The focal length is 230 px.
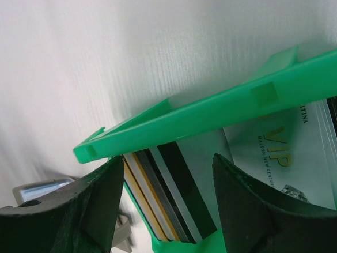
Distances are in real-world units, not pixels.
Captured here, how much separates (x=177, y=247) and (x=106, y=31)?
0.176 m

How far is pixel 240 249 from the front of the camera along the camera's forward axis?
9.0cm

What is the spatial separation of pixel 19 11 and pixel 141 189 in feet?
0.690

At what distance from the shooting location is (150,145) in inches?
3.85

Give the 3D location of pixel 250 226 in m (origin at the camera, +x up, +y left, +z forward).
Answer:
(-0.036, -0.030, 0.080)

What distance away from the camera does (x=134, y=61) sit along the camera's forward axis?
0.178m

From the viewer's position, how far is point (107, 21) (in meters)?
0.176

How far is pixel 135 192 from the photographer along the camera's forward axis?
0.556ft

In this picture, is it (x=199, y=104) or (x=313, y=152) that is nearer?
(x=199, y=104)

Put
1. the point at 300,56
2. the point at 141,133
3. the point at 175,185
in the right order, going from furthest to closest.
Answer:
the point at 175,185 → the point at 300,56 → the point at 141,133

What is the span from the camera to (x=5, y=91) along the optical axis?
30.0cm

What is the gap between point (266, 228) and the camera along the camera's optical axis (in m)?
0.066

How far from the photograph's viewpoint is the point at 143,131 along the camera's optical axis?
0.314ft

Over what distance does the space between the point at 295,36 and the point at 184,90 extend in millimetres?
77

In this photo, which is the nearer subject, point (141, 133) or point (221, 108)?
point (221, 108)

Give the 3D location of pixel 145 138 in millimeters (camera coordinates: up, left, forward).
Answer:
(-5, 10, 97)

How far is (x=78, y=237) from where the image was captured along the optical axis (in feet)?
0.247

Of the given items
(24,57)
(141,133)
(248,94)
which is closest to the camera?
(248,94)

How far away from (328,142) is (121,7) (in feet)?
0.526

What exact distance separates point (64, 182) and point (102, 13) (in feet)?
0.740

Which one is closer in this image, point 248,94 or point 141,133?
point 248,94

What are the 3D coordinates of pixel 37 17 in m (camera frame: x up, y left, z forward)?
(0.102, 0.122, 0.213)

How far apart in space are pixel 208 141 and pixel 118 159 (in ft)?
0.197
